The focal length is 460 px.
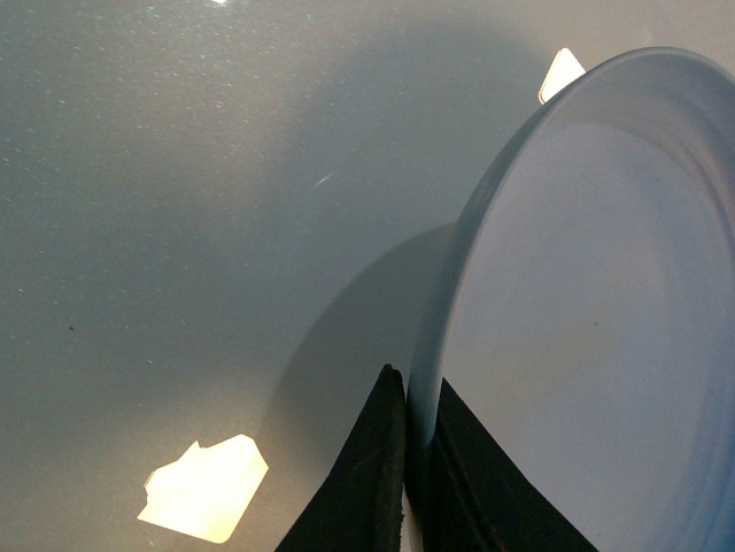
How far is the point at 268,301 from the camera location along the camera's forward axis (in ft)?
0.46

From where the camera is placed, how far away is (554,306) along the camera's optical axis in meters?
0.14

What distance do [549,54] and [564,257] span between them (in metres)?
0.12

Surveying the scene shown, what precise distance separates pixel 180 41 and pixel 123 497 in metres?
0.12

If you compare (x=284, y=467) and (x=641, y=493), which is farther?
(x=641, y=493)

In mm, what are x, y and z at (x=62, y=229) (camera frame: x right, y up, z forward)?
(-76, 13, 114)

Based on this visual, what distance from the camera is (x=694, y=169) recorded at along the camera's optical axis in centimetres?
16.5

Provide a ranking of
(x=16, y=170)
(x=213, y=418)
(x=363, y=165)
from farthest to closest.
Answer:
1. (x=363, y=165)
2. (x=213, y=418)
3. (x=16, y=170)

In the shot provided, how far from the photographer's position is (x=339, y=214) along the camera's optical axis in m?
0.15

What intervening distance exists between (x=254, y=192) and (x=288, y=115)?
0.03m

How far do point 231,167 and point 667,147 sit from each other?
145mm

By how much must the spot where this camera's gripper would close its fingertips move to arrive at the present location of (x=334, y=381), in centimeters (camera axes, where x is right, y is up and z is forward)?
(-1.9, -1.1, 4.7)

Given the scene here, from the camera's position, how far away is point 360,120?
15.5 centimetres

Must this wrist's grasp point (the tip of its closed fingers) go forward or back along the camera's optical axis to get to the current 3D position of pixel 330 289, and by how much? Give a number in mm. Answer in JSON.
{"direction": "forward", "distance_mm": 47}

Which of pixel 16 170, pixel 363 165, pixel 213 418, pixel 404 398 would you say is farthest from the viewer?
pixel 363 165

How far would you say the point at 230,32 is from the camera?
134mm

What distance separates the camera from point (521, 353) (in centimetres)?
12.9

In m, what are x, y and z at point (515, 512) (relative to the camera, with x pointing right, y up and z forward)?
(0.021, -0.032, 0.063)

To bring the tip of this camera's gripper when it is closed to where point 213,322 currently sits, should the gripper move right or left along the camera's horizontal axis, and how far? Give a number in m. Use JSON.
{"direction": "left", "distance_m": 0.053}

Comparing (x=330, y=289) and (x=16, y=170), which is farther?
(x=330, y=289)

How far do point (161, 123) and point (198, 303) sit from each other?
5.0 cm

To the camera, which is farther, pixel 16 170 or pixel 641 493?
pixel 641 493

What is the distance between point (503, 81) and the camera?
18.9 centimetres

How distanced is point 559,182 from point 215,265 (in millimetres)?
102

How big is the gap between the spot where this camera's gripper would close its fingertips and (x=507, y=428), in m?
0.04

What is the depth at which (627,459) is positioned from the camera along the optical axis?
16.0 cm

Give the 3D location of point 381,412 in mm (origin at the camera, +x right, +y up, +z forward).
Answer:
(3, -23, 81)
